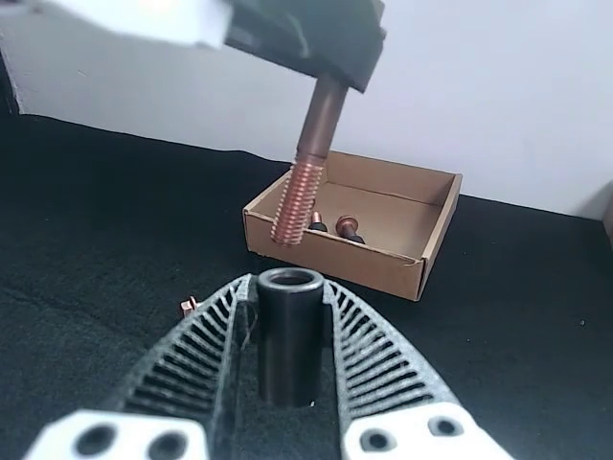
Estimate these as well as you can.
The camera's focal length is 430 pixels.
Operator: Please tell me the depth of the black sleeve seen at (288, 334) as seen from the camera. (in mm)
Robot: 122 millimeters
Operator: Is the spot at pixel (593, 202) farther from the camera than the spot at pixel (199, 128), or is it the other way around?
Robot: the spot at pixel (199, 128)
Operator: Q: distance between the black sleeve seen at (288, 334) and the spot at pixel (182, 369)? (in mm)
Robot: 35 millimeters
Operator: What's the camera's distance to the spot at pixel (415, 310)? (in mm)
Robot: 321 millimeters
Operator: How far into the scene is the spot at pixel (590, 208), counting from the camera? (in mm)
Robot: 426 millimeters
